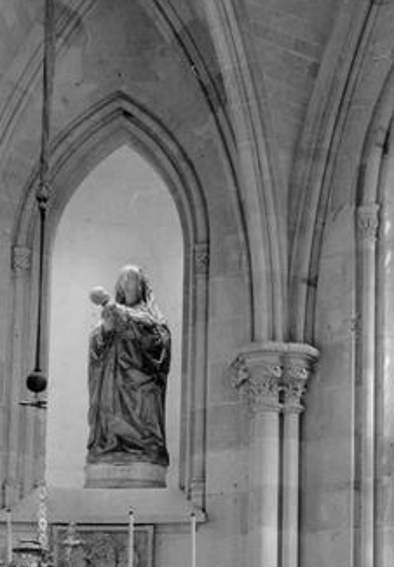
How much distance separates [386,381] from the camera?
13.7 m

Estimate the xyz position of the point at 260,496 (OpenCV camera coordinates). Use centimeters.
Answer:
(51, 169, 1393)

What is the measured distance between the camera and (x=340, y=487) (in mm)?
13749

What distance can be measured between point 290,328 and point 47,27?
3.29 m

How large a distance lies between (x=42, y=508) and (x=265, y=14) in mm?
5016

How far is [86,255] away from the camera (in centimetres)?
1586

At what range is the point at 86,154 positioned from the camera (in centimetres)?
1588

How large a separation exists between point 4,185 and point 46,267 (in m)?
0.81

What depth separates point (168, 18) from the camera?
1558 centimetres

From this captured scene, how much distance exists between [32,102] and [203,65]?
61.0 inches

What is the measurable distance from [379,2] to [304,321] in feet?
8.59

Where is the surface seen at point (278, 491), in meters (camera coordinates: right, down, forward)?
(0.65, 1.65, 13.97)

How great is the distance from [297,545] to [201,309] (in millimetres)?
2327

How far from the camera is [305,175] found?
14.6m

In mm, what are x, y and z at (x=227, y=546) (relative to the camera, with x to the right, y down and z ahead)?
(252, 2159, 14341)

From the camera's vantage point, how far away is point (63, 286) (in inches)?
620

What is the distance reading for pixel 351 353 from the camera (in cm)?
1398

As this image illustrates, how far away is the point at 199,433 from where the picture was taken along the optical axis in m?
14.8
